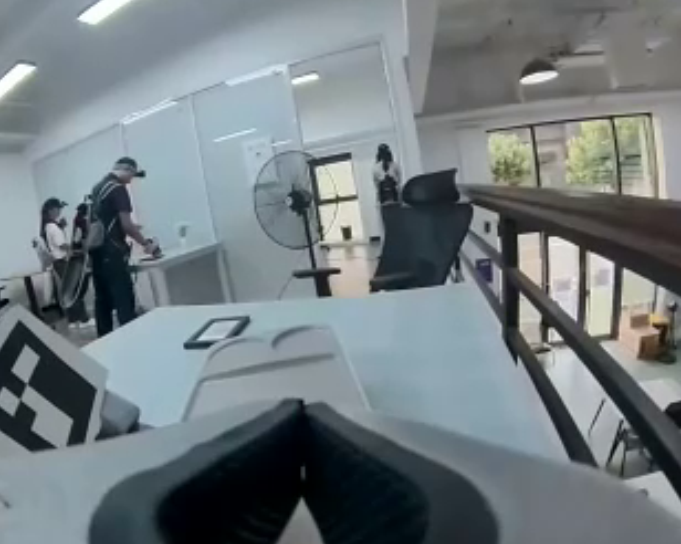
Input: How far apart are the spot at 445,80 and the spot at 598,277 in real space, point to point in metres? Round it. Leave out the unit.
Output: 4.3
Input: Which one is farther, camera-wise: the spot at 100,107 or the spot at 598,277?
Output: spot at 598,277
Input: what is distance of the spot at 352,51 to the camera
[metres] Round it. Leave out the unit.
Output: 2.7
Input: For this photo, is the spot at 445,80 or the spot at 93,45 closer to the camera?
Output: spot at 93,45
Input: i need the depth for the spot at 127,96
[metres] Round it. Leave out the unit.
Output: 3.0
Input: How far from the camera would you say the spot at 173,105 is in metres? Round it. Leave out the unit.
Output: 2.9
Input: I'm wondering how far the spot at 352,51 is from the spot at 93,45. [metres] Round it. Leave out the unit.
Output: 3.0
